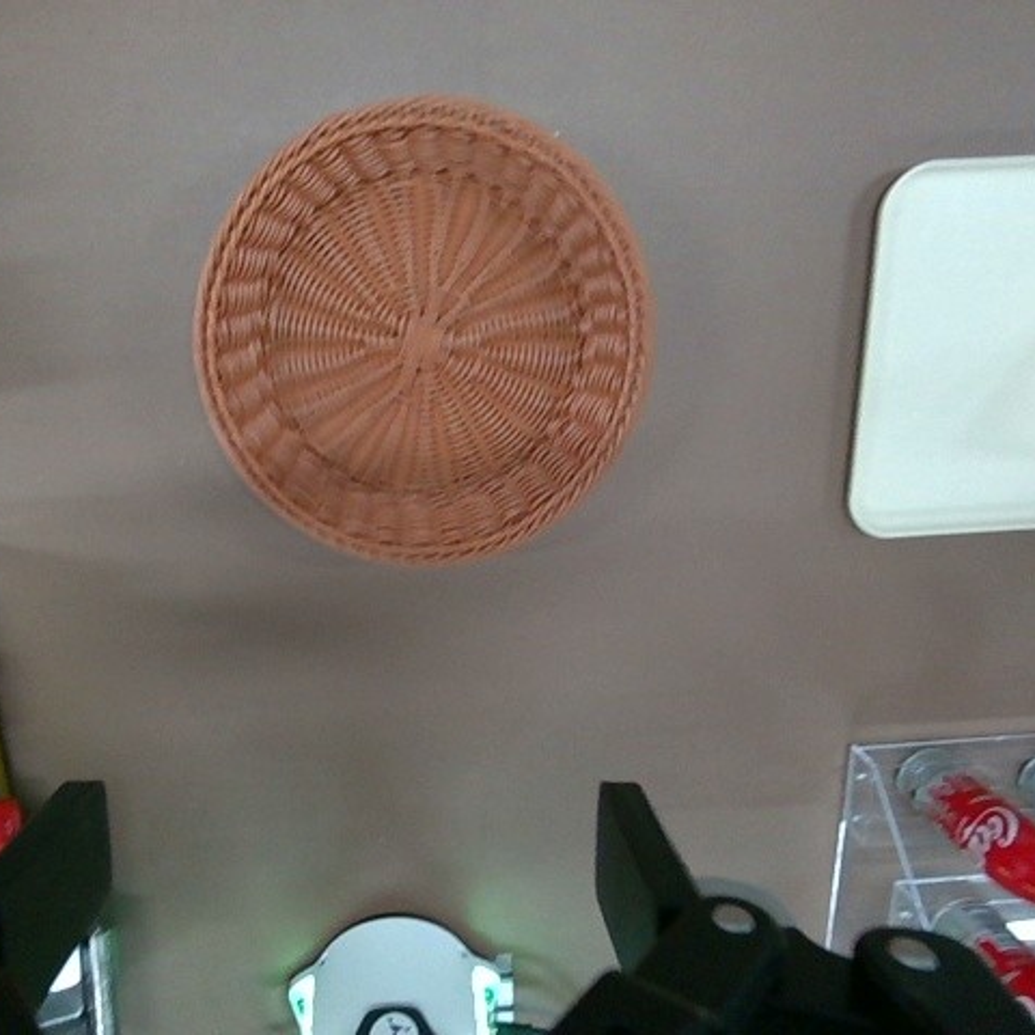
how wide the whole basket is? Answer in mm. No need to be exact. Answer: 289
